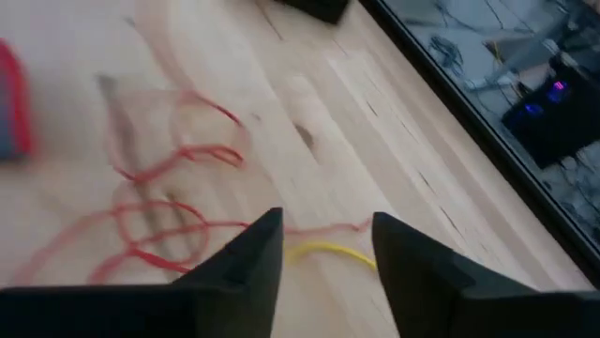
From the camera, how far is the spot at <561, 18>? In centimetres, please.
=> 190.3 centimetres.
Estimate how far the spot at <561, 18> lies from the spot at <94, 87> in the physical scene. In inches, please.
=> 103.3 inches.
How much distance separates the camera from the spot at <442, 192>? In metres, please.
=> 0.288 metres.
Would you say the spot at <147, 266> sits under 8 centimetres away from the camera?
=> No.
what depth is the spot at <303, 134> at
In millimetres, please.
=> 257 millimetres.
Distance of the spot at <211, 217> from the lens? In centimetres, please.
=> 18.9 centimetres.
